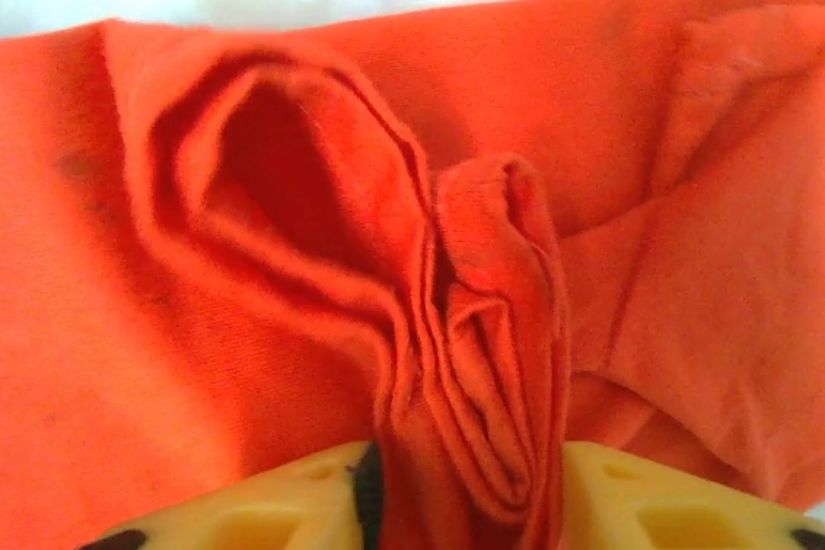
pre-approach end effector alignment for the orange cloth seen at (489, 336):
4 millimeters right and 13 millimeters up.
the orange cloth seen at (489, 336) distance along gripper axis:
20 millimeters.
